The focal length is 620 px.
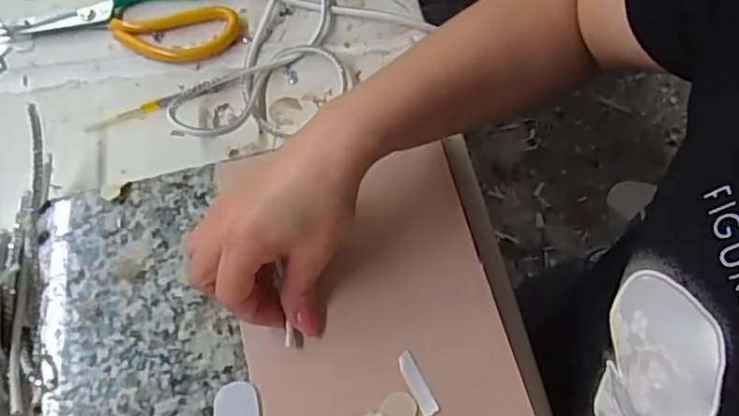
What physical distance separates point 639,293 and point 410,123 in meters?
0.163

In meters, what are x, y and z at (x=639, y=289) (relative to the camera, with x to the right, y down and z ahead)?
(0.116, 0.035, 0.257)

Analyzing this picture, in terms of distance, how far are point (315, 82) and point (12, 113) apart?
23.2cm

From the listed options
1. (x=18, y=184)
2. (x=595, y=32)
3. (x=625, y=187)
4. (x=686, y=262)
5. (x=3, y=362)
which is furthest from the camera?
(x=625, y=187)

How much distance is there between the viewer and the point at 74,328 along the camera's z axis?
404mm

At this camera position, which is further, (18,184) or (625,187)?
(625,187)

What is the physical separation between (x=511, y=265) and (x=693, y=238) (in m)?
0.949

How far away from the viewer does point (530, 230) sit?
1.196 meters

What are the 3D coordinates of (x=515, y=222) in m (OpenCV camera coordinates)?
(0.289, 0.028, 1.201)

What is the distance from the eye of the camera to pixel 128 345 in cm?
39.7

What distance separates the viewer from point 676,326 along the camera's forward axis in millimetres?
238

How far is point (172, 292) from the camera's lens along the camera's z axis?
41.0 centimetres

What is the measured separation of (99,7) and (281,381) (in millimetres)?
357

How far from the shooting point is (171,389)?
0.384 m

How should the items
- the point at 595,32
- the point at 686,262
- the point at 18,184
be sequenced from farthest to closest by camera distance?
the point at 18,184 > the point at 595,32 > the point at 686,262

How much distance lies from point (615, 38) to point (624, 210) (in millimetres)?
928

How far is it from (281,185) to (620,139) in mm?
1138

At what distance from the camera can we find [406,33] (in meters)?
0.516

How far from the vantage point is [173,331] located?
0.399 meters

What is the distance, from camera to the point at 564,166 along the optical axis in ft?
4.111

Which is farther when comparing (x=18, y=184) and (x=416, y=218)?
(x=18, y=184)

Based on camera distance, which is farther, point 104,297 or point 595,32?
point 104,297

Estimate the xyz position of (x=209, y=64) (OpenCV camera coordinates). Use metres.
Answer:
(-0.128, -0.117, 0.514)
